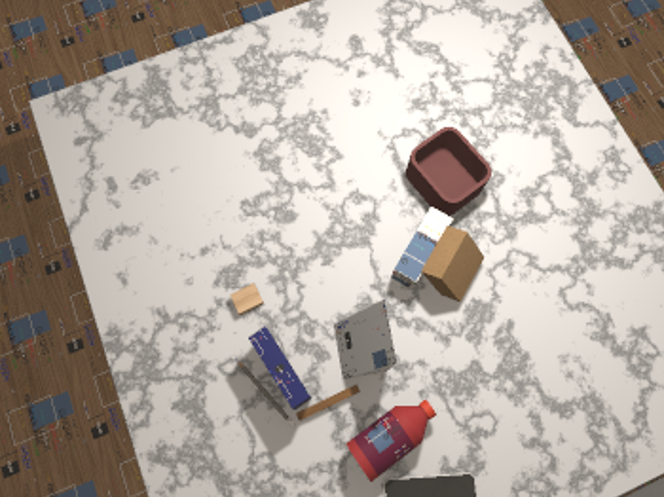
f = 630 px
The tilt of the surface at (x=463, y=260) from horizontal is 53°.
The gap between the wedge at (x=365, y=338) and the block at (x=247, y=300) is 0.129 m.
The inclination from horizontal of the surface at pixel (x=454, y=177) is 1°.
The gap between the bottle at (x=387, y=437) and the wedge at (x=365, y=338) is 0.057 m.
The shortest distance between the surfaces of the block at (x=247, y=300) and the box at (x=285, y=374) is 0.052 m.
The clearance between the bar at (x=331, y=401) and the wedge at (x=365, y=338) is 0.012 m.
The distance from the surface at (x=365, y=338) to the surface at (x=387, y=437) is 0.155 m.
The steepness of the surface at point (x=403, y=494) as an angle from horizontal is 0°.
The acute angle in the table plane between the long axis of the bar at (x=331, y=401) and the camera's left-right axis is 25°.
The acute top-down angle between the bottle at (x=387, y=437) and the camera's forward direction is 55°.
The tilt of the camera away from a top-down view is 15°.
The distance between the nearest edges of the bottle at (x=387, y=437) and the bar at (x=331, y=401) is 0.054 m.
